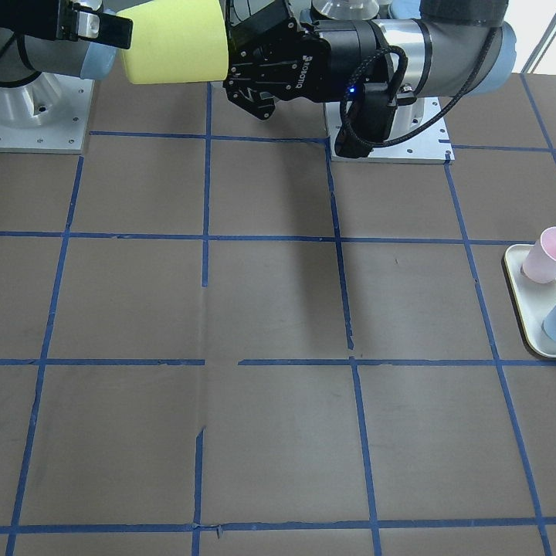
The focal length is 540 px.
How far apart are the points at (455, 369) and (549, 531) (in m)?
0.25
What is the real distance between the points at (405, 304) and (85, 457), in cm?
56.4
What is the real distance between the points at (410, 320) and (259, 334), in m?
0.26
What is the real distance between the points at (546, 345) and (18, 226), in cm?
92.8
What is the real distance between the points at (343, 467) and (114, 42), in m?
0.63
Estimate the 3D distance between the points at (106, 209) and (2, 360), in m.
0.32
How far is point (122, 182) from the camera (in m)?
1.03
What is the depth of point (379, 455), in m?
0.79
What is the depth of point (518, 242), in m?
0.99
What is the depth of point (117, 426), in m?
0.80
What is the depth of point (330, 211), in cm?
101.0
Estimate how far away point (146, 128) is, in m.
1.09
